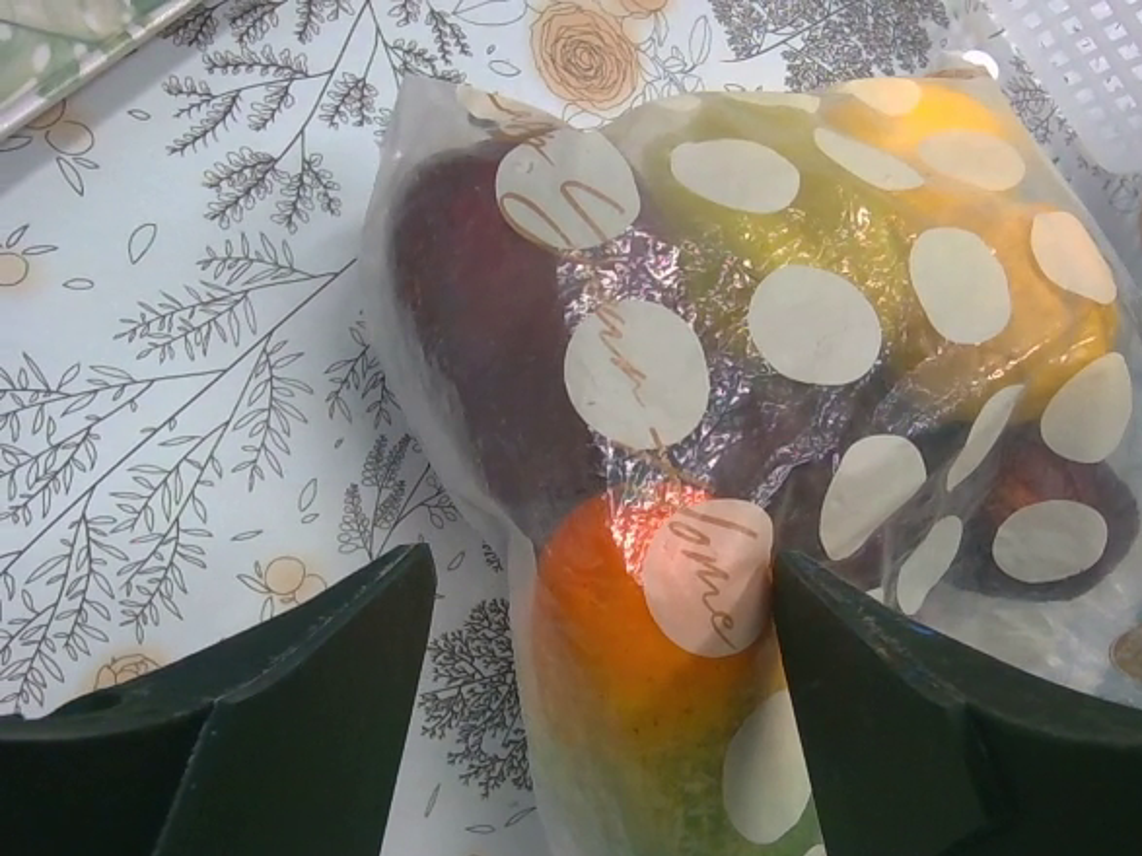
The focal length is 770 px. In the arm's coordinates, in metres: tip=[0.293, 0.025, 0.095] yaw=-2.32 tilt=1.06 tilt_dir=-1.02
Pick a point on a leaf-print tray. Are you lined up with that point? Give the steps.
Leaf-print tray: at (59, 43)
Where the gripper would land if it went straight down: (600, 566)
Gap right in the image ≈ -0.111 m
Gap up in the image ≈ 0.126 m
Image right, in the arm's axes = (cos(yaw), sin(yaw)) = (cos(-2.32), sin(-2.32)) = (-0.681, -0.732)
Image up, in the arm's axes = (-sin(yaw), cos(yaw)) = (0.732, -0.681)
Move = gap right · image right + gap up · image up = -0.111 · (-0.681, -0.732) + 0.126 · (0.732, -0.681) = (0.168, -0.005) m
New position = tip + move = (0.293, 0.025) + (0.168, -0.005) = (0.461, 0.020) m
Distance to move = √(0.168² + (-0.005)²) = 0.168 m
Lined up (within 0.02 m)? 0.168 ≥ 0.02, so no
